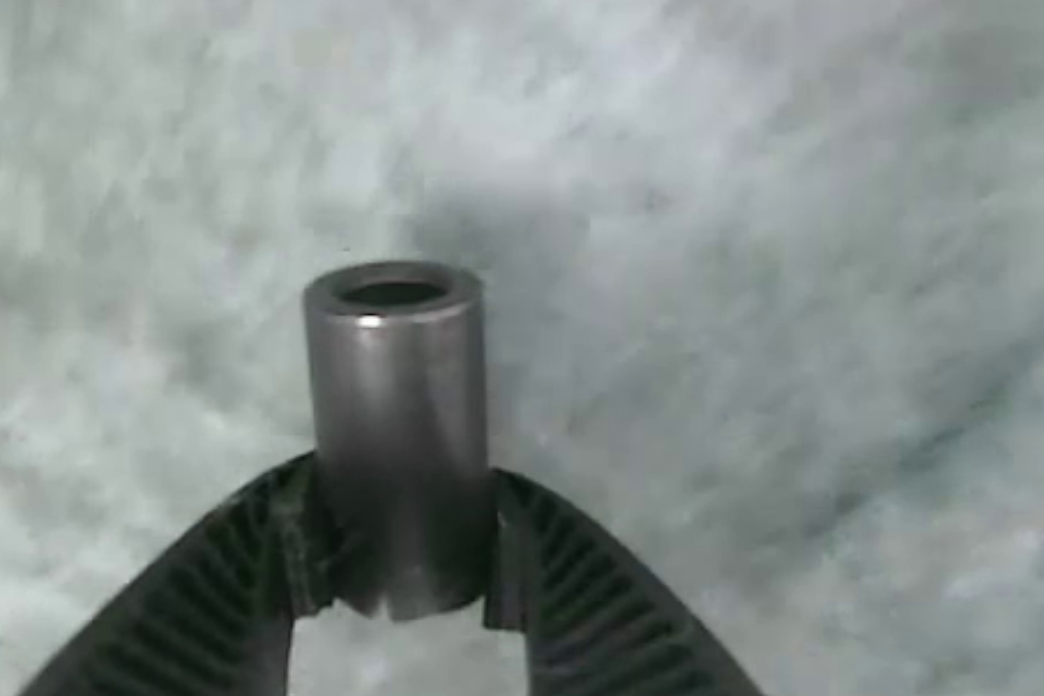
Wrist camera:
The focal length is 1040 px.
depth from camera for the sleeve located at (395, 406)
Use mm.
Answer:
103 millimetres.
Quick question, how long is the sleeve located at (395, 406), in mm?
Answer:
38 millimetres.
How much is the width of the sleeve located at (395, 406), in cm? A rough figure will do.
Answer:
2 centimetres.
